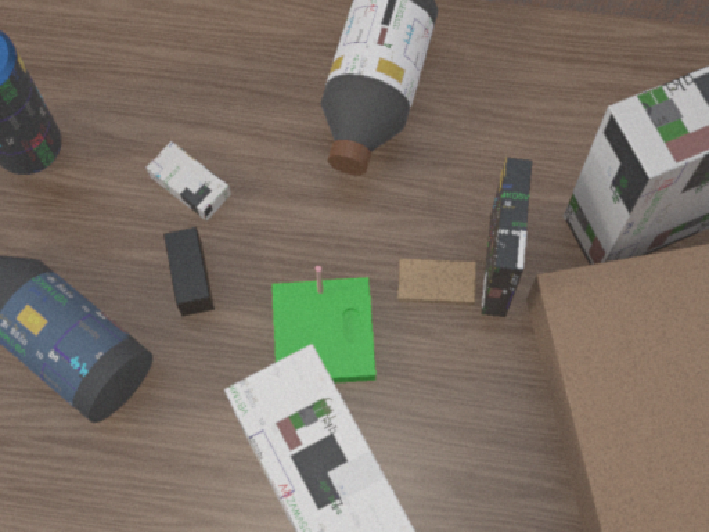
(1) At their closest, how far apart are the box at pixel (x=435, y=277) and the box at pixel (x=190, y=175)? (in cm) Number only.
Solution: 14
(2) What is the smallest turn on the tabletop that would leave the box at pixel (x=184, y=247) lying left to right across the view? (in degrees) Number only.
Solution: 77
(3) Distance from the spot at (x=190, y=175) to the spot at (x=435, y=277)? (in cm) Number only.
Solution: 20
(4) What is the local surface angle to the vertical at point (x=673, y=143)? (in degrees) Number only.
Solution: 90
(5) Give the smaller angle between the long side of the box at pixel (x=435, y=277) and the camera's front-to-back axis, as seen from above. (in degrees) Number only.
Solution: 86
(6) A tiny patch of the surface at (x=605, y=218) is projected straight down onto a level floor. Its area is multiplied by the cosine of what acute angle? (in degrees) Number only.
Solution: 90
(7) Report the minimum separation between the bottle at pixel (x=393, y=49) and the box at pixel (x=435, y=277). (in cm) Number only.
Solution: 7
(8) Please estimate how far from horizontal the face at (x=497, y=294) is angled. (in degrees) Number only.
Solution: 90
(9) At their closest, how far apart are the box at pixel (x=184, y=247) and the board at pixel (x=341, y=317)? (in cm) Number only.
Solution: 4
